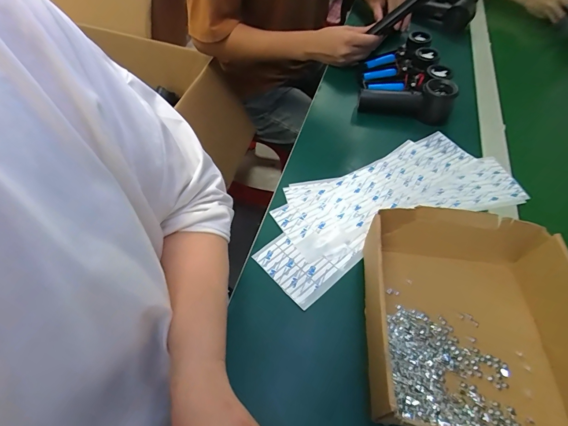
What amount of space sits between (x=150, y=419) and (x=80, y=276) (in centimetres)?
19.3

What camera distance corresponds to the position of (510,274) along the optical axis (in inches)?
16.32

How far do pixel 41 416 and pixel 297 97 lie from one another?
87.7 cm

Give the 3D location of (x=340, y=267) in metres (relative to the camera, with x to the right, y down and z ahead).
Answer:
(0.070, 0.068, 0.419)

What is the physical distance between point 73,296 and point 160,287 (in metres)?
0.076

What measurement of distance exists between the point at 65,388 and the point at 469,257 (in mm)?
433

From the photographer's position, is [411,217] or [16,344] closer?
[16,344]

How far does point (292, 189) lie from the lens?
0.488 meters

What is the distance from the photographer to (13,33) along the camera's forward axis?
0.190 meters

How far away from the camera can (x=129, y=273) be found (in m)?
0.248

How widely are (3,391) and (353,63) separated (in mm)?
705

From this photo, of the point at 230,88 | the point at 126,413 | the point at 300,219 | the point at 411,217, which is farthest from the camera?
the point at 230,88

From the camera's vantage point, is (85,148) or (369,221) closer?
(85,148)

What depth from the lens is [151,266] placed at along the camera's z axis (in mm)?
277

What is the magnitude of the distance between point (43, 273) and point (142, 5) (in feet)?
3.836

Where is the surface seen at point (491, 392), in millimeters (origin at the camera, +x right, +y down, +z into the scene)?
(208, 180, 337)

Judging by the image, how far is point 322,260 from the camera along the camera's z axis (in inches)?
16.42

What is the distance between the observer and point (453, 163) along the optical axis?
1.768 ft

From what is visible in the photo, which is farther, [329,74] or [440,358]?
[329,74]

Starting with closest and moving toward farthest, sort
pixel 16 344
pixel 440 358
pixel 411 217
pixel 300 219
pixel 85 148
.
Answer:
pixel 16 344
pixel 85 148
pixel 440 358
pixel 411 217
pixel 300 219

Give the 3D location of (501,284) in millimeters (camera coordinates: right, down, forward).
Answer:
(270, 89, 417)

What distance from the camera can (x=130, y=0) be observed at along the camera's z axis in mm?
1059

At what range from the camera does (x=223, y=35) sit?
27.51 inches
